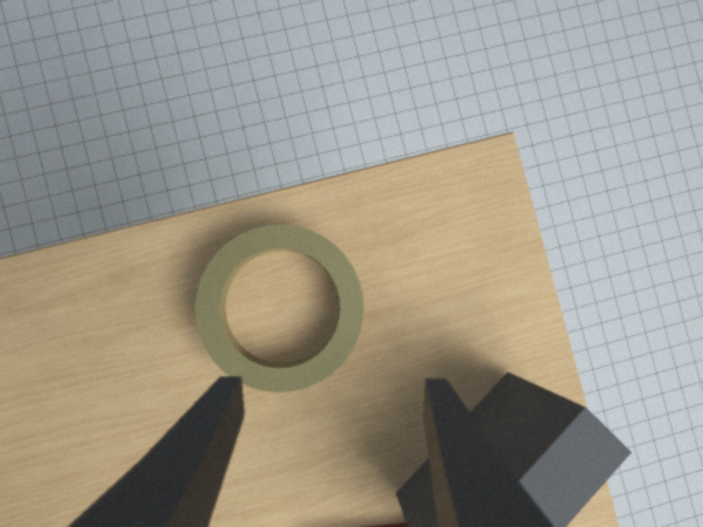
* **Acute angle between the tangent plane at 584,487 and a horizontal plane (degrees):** 0
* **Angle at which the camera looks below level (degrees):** 85
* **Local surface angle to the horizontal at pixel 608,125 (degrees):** 0
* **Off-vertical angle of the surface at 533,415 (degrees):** 0
